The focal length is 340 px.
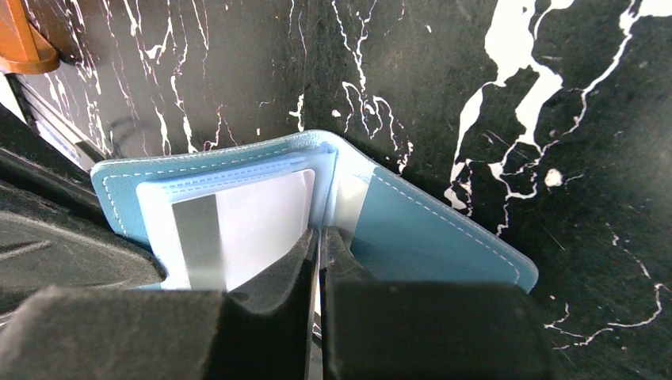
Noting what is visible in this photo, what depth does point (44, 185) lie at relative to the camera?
0.114 metres

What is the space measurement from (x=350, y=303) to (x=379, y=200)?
8.7 cm

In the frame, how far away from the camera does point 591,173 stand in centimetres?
8.1

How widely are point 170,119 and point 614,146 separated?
0.221 m

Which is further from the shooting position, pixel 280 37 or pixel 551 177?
pixel 280 37

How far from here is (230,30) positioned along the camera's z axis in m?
0.146

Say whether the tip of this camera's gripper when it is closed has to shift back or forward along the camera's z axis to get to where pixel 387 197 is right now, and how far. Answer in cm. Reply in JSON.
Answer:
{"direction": "back", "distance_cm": 3.1}

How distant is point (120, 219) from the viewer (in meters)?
0.105

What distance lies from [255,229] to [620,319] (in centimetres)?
11.1

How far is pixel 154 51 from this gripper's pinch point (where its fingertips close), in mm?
146

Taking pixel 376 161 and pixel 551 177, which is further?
pixel 376 161

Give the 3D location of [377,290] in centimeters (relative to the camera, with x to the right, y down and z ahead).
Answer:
(0.4, 1.0, 3.4)

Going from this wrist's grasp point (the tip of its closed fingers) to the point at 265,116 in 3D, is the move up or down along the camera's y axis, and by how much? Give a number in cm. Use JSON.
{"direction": "up", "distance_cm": 5.2}

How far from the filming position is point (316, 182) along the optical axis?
0.129m

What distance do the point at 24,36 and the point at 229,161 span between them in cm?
30.3

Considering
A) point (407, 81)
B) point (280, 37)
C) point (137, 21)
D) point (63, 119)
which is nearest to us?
point (407, 81)

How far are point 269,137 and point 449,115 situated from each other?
87 millimetres

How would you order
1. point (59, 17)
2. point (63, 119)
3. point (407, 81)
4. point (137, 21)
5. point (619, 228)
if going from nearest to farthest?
point (619, 228)
point (407, 81)
point (137, 21)
point (59, 17)
point (63, 119)

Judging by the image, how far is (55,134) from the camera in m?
0.471

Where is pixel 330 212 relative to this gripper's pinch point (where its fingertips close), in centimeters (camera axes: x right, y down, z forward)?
(0.5, -1.0, -1.1)

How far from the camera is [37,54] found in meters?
0.299

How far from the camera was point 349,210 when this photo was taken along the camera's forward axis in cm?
13.1

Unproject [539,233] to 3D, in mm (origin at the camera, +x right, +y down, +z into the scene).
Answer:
(56, 11, 95)

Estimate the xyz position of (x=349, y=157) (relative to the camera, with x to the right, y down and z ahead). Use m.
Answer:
(0.005, -0.013, 0.124)

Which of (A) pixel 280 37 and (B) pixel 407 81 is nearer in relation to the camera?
(B) pixel 407 81

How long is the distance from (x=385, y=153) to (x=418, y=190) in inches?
0.68

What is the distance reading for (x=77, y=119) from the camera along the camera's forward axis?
0.364m
